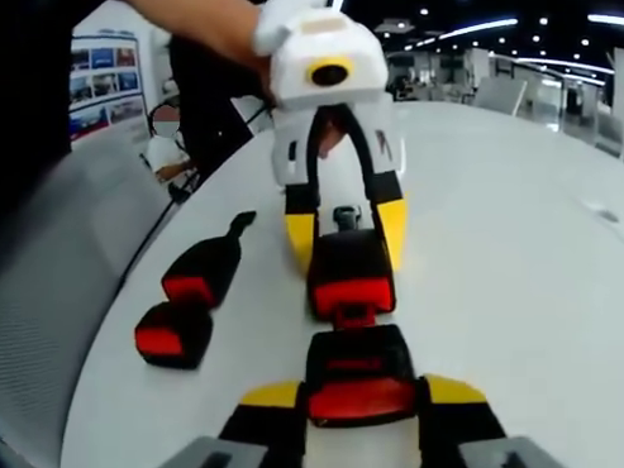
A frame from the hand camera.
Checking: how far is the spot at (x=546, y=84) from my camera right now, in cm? That's 325.8 centimeters.
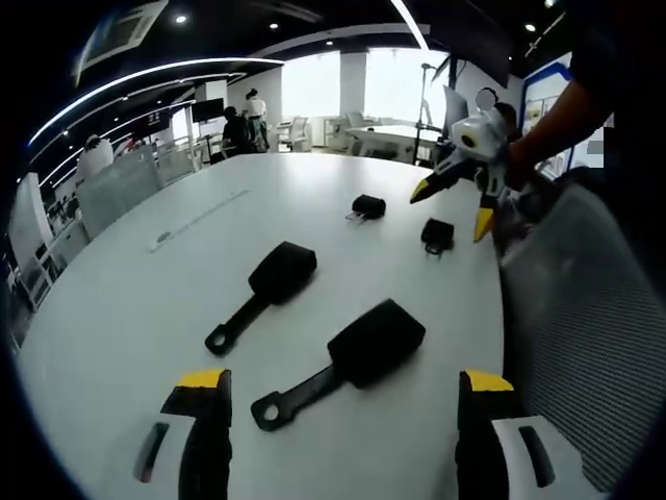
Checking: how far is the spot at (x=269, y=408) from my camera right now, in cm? That's 14.4 centimeters.
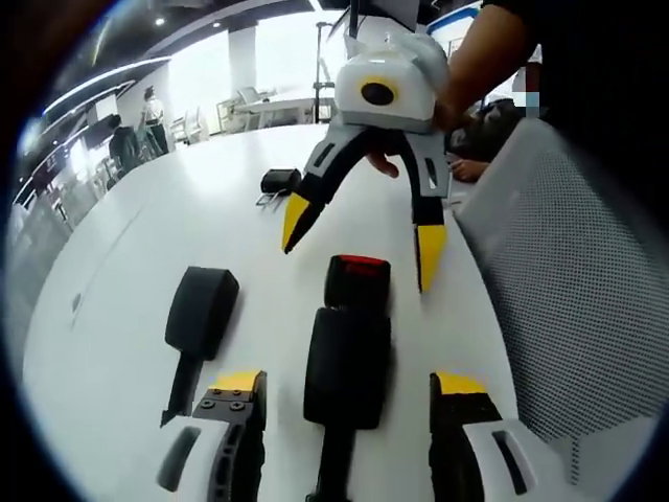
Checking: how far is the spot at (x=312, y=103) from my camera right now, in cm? That's 134.6 centimeters.
